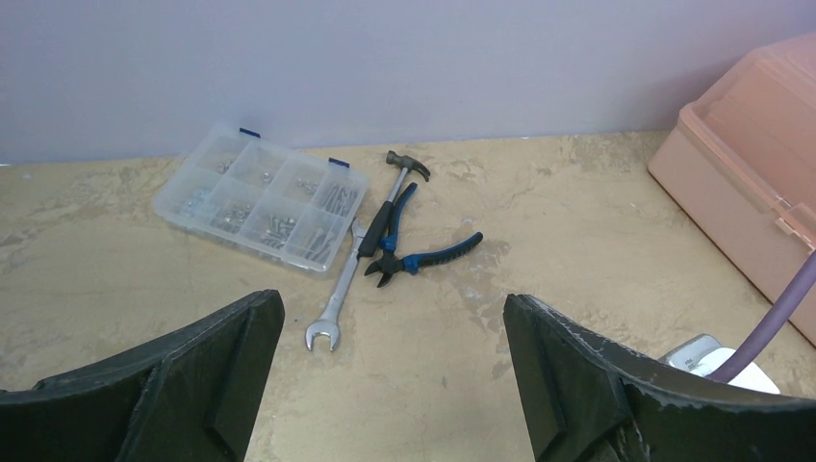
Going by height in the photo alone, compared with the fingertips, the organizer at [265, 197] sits higher.
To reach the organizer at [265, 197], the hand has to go left.
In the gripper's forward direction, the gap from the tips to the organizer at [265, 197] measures 10.2 in.
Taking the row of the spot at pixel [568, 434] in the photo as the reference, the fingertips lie above it.
